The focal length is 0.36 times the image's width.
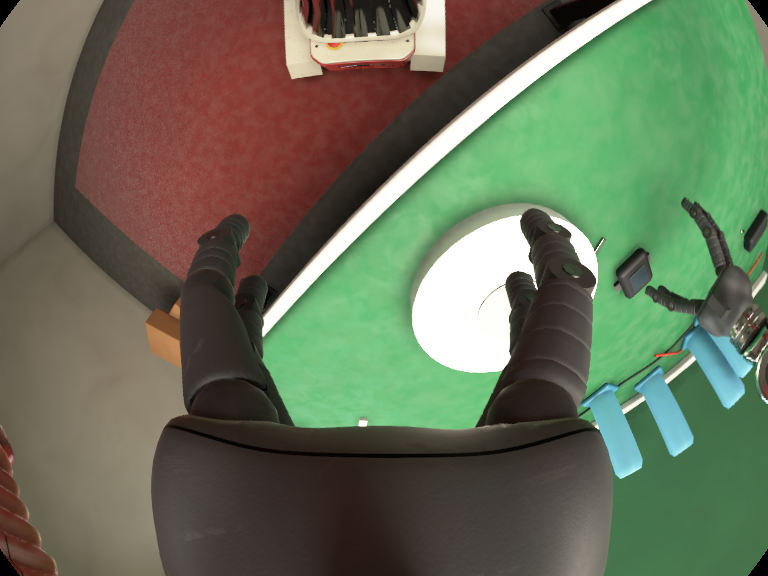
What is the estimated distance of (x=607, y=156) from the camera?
0.246 metres

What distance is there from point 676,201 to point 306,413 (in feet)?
2.850

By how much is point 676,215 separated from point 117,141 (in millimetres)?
1934

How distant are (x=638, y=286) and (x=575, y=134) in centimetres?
29.3

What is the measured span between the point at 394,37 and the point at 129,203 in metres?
1.431

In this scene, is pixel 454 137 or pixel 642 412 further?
pixel 642 412

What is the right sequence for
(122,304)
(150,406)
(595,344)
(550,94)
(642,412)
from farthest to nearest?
(122,304) > (150,406) > (642,412) > (595,344) > (550,94)

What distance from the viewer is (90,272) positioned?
3.726 feet

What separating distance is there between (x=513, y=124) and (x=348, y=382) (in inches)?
19.38

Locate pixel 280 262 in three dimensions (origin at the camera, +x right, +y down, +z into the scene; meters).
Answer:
(-0.474, -0.117, 1.219)

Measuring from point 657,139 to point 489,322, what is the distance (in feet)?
1.238

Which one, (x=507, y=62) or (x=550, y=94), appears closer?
(x=550, y=94)

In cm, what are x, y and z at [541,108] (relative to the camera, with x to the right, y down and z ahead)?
(17.0, -19.4, 22.5)

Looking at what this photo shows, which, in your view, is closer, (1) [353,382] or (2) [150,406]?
(1) [353,382]

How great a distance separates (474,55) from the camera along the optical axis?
2.275 feet

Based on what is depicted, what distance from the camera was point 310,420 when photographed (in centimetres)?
62.6

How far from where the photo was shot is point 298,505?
2.4 centimetres

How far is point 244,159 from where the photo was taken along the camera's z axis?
91.7 cm

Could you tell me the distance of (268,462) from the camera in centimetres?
2.9

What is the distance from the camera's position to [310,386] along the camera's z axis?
0.526 meters

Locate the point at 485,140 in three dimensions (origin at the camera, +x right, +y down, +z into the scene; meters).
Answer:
(0.107, -0.156, 0.255)

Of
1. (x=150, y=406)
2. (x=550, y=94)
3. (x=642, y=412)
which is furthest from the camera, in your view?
(x=150, y=406)

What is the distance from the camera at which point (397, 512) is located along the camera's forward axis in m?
0.024
